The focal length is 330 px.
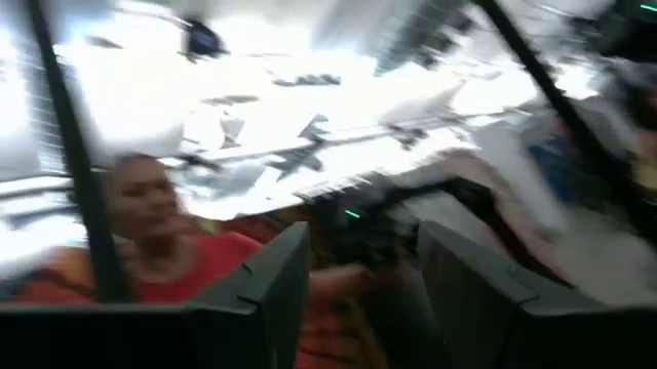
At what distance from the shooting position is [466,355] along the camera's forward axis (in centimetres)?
7.7

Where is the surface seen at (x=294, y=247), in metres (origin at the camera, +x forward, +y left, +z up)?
(0.085, 0.009, -0.016)

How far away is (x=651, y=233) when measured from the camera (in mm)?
665

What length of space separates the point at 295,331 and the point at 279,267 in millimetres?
28

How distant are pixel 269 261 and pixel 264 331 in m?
0.02

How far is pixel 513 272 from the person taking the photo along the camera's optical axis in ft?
0.23

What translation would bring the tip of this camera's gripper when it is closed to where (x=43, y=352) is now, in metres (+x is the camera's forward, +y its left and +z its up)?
(-0.075, 0.040, 0.001)

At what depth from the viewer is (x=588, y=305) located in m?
0.06

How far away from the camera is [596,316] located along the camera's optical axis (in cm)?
4.5

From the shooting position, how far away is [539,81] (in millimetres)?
746

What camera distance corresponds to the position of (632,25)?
0.37 m

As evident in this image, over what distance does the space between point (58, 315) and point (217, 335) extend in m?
0.02

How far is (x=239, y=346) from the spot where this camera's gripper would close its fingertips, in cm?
6.4

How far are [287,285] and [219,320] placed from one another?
35 millimetres

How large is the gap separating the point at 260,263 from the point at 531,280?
0.188 ft

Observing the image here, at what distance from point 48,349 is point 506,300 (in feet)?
0.22

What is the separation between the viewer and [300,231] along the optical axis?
0.318 ft

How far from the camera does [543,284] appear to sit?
0.07m

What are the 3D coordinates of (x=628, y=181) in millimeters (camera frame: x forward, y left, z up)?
(679, -621, 3)

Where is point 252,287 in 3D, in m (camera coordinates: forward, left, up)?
(0.064, 0.015, -0.020)
